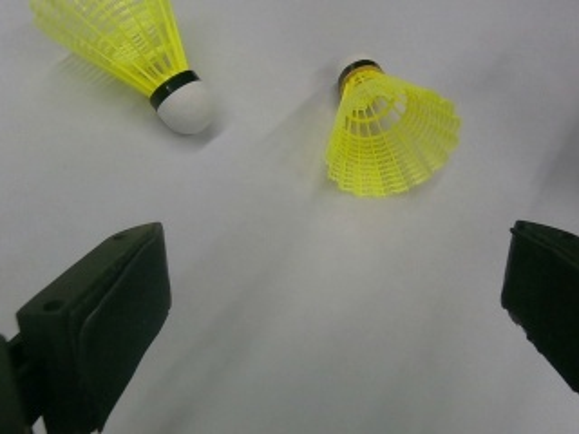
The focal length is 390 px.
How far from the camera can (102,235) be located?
17.0 cm

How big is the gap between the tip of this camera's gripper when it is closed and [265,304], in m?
0.07

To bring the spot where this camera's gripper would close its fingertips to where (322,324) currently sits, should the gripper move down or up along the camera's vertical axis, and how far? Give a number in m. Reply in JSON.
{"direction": "down", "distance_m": 0.041}

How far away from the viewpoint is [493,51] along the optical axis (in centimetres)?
28.9

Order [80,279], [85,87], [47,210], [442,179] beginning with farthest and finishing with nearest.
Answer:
[442,179], [85,87], [47,210], [80,279]

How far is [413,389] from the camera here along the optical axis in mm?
172

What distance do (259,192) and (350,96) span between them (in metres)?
0.07

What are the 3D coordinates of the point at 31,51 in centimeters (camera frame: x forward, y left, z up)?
(20.1, 13.1, 8.4)

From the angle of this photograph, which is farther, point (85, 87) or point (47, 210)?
point (85, 87)

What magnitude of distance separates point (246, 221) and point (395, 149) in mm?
91

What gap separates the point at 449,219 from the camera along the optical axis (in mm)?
215

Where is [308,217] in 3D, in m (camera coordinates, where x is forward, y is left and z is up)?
(0.196, -0.010, 0.000)

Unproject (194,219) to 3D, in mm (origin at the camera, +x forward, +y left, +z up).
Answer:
(182, 44, -1)

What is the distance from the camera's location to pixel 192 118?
185 millimetres

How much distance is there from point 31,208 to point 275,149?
0.12m

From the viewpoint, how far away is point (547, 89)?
11.18 inches

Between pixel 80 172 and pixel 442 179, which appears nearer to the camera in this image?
pixel 80 172

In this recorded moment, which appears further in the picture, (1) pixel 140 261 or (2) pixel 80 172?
(2) pixel 80 172

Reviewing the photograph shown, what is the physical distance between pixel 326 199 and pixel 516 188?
125mm

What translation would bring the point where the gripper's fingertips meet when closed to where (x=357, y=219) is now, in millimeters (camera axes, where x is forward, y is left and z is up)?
(89, -23, 6)

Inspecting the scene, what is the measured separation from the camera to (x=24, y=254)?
0.16m

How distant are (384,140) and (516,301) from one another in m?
0.15

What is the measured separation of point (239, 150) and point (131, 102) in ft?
0.20

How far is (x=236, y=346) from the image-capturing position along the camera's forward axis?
163 millimetres

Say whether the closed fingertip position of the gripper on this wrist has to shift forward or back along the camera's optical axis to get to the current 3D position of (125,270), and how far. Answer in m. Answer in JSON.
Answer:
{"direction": "back", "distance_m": 0.036}

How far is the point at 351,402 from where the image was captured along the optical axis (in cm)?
16.4

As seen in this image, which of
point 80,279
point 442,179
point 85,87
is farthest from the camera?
point 442,179
